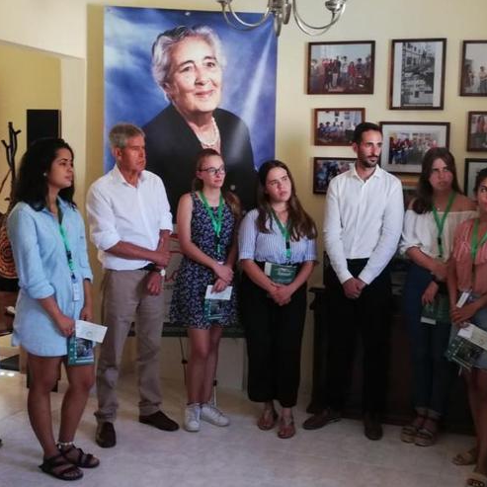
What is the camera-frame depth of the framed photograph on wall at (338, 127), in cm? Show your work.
Edge pixels: (312, 120), (365, 120)
Real span across the line of sight ≈ 32.4 cm
Span in pixels = 365 - 312 = 53 px
Focal length ≈ 730 px
Depth = focal length × real span / span in pixels = 730 × 32.4 / 53 = 446.3 cm
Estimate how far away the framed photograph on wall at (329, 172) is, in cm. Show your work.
Edge pixels: (312, 162), (354, 162)
Real span across the line of sight ≈ 26.0 cm
Span in pixels = 354 - 312 = 42 px
Depth = focal length × real span / span in pixels = 730 × 26.0 / 42 = 451.9 cm
